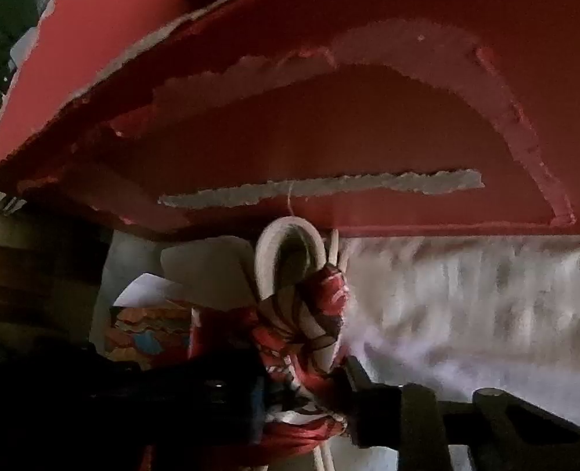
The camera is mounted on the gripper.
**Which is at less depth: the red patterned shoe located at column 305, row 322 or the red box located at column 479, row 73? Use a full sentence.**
Checking the red patterned shoe located at column 305, row 322 against the red box located at column 479, row 73, the one with less depth is the red box.

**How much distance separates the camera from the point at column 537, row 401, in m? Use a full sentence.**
The distance between the lens and the point at column 537, row 401 is 0.121m.

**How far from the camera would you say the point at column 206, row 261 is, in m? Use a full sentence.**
From the viewpoint of this photo, the point at column 206, row 261 is 0.228m away.

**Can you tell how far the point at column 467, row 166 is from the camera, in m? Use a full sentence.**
The range from the camera to the point at column 467, row 166 is 0.098m.

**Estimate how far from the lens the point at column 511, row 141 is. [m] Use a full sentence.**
The distance between the lens and the point at column 511, row 141 is 0.083m.

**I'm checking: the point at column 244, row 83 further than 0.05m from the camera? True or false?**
True

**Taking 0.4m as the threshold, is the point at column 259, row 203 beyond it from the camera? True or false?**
False

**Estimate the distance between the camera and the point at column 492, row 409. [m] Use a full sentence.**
Along the camera's viewing axis, the point at column 492, row 409 is 0.077m out.

